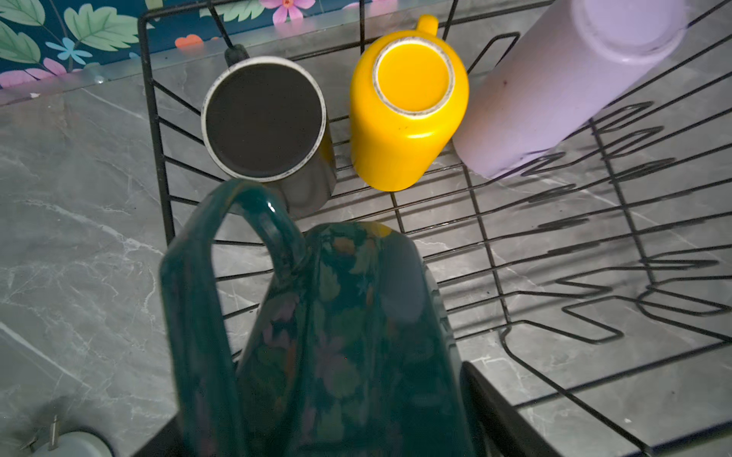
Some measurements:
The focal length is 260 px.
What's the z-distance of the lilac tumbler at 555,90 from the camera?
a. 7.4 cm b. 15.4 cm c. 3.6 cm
b. 15.4 cm
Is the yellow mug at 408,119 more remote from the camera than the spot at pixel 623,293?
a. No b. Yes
a. No
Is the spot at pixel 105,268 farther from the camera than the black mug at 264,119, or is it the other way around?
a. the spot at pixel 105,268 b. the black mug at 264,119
a. the spot at pixel 105,268
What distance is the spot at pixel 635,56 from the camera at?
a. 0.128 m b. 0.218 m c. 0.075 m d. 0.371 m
a. 0.128 m
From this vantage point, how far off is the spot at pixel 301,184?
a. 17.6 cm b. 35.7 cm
a. 17.6 cm
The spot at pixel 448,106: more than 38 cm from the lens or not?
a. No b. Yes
a. No
